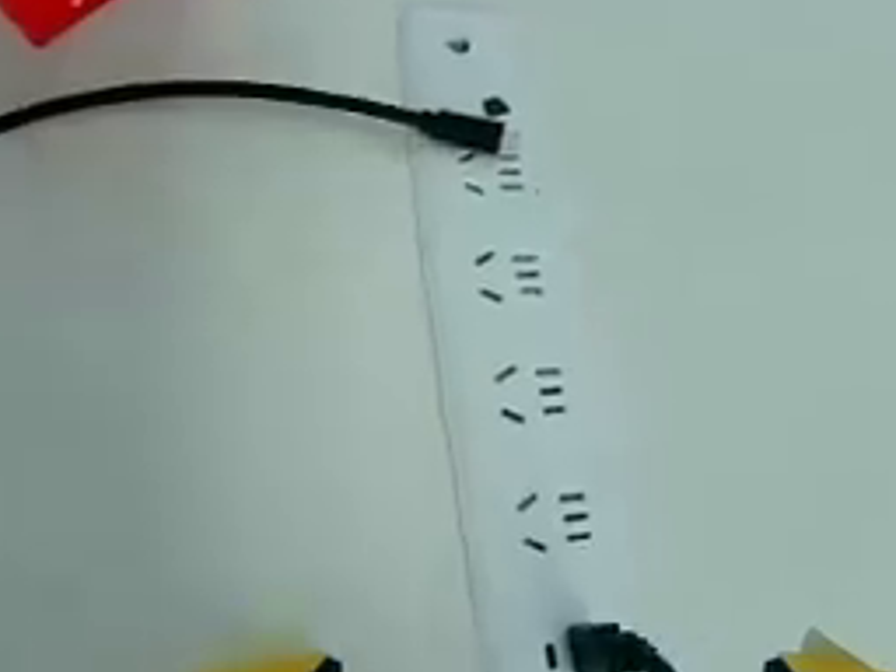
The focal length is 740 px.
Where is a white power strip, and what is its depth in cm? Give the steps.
Pixel: (523, 404)
Edges: (442, 391), (590, 367)
Span in the image = √((590 - 442)² + (391 - 367)²) = 150 px
Actual span ≈ 5.2 cm
Distance from the camera = focal length · actual span / span in the image = 740 · 5.2 / 150 = 25.7 cm
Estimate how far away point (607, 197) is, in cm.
28.7
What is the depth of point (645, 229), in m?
0.29
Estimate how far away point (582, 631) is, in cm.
21.3
